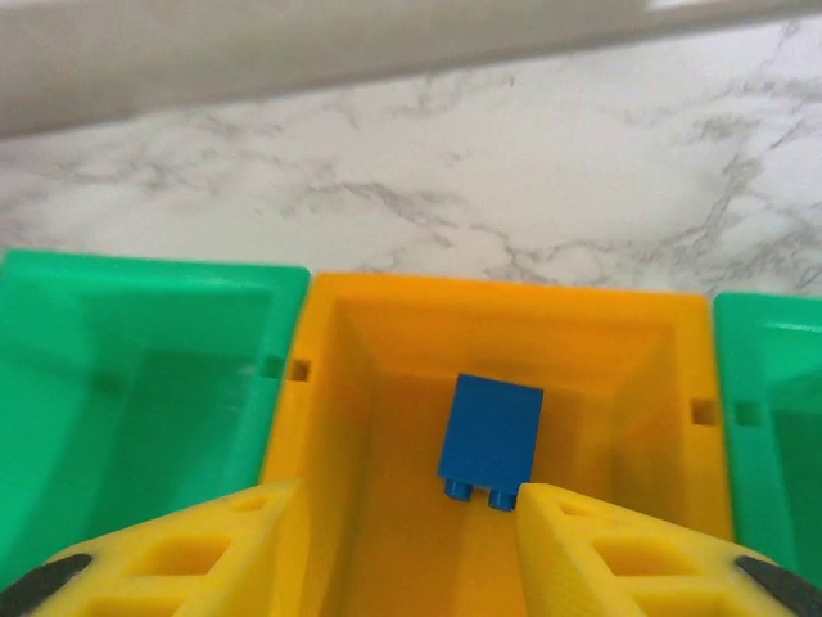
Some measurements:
What's the distance from my viewpoint to the glossy yellow-orange bin (centimeters)? 15.5 centimetres
Could you tell me the width of the smooth rectangular blue brick (centimeters)? 3.1 centimetres
